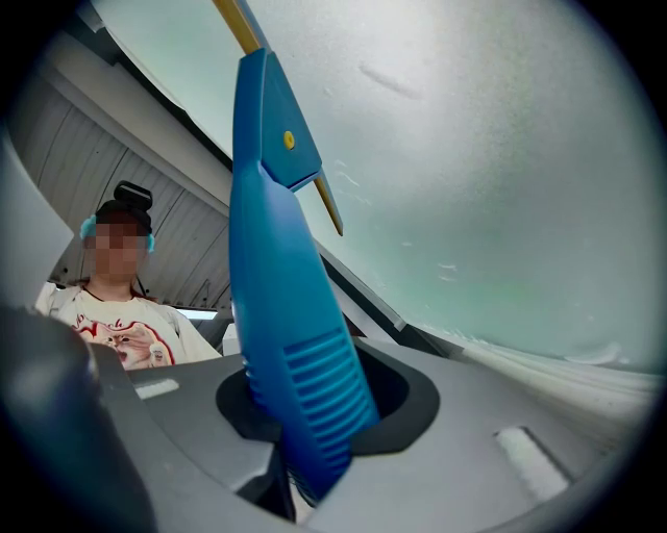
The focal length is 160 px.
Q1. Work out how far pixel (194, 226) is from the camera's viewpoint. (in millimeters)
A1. approximately 1499 mm

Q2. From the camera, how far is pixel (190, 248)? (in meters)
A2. approximately 1.603 m

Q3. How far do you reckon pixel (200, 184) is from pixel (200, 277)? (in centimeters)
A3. approximately 150.0 cm

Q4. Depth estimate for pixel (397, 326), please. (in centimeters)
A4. approximately 77.7 cm

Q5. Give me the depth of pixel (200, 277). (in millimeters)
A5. approximately 1971 mm

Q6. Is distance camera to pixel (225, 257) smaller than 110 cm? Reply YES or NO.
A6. NO

